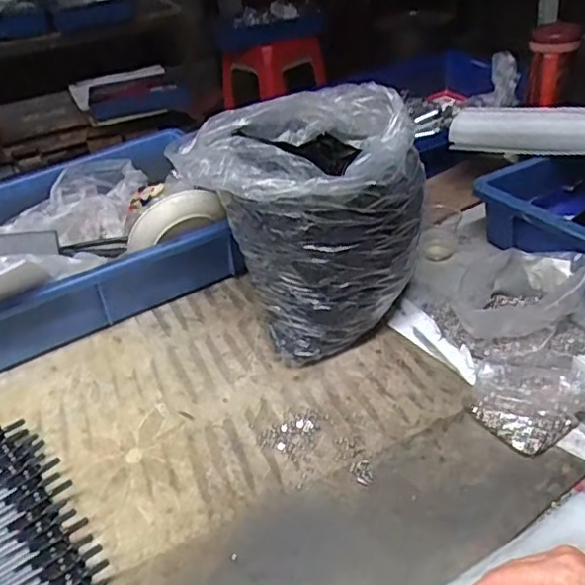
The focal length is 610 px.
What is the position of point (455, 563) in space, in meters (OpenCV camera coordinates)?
(0.107, 0.179, 0.406)

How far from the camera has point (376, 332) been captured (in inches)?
23.75

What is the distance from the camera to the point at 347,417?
0.522 m

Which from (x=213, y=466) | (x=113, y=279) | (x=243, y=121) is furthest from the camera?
(x=113, y=279)

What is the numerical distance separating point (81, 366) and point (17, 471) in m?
0.141

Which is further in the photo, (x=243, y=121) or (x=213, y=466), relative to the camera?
(x=243, y=121)

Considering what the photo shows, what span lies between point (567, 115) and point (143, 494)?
572 mm

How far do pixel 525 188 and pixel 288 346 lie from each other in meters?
0.373

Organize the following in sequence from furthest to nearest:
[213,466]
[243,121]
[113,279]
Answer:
[113,279], [243,121], [213,466]

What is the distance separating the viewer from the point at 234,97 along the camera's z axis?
89.66 inches

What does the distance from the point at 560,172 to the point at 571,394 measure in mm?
325

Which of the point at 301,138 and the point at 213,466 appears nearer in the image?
the point at 213,466

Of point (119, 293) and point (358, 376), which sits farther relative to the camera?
point (119, 293)

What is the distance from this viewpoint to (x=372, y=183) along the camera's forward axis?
47.9 centimetres

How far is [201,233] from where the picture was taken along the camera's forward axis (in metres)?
0.648

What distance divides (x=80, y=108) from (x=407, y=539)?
7.462ft

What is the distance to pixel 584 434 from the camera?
47.4 cm

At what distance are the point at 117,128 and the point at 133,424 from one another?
2.153 meters

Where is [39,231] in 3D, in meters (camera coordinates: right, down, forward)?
(-0.285, -0.068, 0.692)

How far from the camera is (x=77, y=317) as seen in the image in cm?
62.5

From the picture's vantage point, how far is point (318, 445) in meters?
0.498

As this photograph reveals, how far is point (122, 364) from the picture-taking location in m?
0.603

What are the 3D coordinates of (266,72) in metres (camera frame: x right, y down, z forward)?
(-0.089, -0.750, 2.095)
